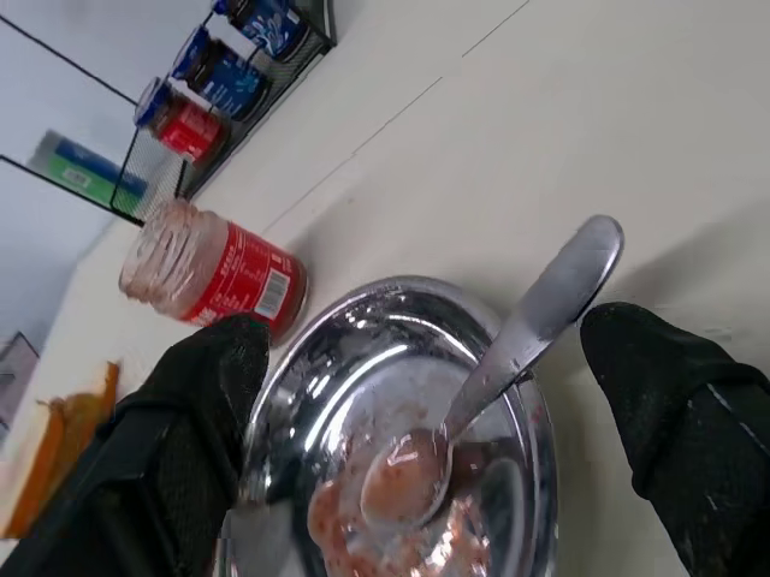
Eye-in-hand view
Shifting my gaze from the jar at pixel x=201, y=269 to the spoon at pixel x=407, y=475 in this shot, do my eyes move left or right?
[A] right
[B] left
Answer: A
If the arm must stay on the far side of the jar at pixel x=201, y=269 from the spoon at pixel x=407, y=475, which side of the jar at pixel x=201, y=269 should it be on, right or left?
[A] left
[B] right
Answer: A
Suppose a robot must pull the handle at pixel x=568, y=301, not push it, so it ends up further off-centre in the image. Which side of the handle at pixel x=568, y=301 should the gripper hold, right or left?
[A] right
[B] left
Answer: A
